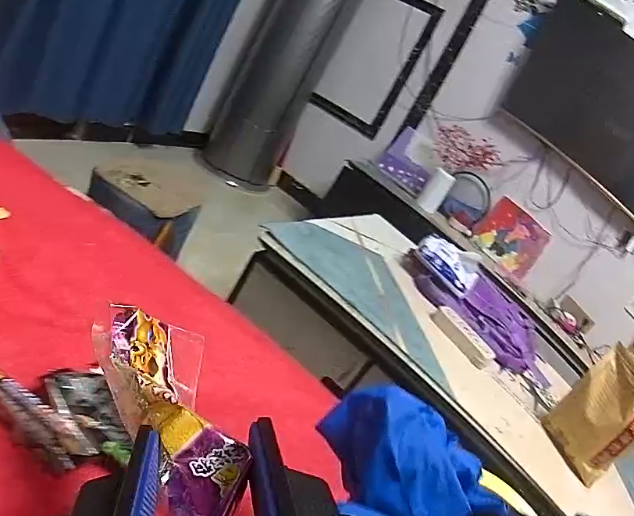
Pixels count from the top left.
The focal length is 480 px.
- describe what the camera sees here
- A gripper is at a purple and gold snack package on a red cloth, with a cluttered table, a stool and a wall-mounted screen in the room behind.
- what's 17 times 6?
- 102
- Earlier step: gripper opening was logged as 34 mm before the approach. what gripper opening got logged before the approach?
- The logged gripper opening was 34 mm.
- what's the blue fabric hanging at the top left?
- a curtain
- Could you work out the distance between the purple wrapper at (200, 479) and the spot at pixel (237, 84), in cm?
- Estimated: 244 cm.
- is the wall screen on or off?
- off, it's dark
